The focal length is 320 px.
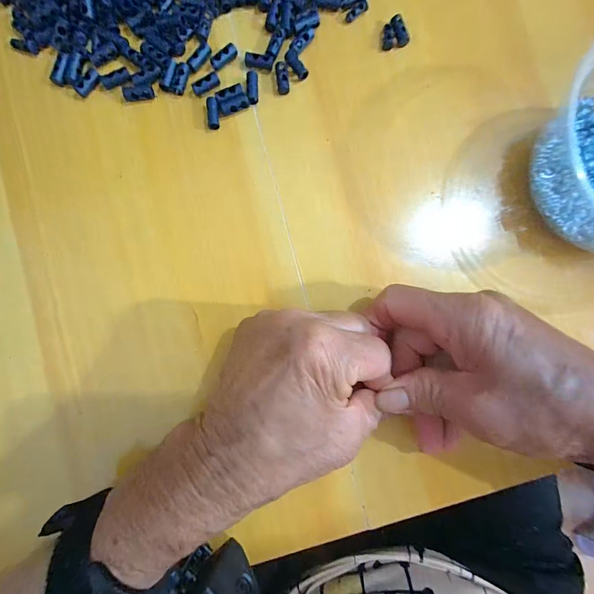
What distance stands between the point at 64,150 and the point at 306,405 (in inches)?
8.63

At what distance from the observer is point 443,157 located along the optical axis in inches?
8.53

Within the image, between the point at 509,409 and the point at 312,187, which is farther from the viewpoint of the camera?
the point at 312,187

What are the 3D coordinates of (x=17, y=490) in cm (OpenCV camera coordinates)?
(-16.9, 11.7, 19.5)

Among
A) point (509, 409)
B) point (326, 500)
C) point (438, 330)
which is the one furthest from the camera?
point (326, 500)

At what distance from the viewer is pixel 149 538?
0.136m

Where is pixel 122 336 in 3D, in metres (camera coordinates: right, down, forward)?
(-0.110, 0.025, 0.203)

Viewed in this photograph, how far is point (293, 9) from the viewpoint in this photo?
21.3cm

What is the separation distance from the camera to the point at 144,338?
0.666 feet

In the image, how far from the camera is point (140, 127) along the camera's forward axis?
0.210m

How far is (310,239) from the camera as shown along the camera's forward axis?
0.210 meters

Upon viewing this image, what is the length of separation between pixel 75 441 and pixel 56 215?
14.2cm

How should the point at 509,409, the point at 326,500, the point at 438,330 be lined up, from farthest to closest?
the point at 326,500 > the point at 438,330 > the point at 509,409

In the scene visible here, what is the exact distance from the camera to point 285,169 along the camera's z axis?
0.691ft

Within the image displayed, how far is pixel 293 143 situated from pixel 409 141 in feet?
0.257

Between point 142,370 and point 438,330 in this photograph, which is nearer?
point 438,330

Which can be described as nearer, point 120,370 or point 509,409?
point 509,409

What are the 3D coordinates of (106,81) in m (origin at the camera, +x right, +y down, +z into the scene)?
(-0.123, -0.139, 0.207)

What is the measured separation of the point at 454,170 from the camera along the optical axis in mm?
217

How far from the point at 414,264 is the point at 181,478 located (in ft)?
0.583

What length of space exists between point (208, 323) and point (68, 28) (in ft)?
0.674

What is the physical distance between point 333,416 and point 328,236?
0.374ft

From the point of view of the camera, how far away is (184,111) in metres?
0.212
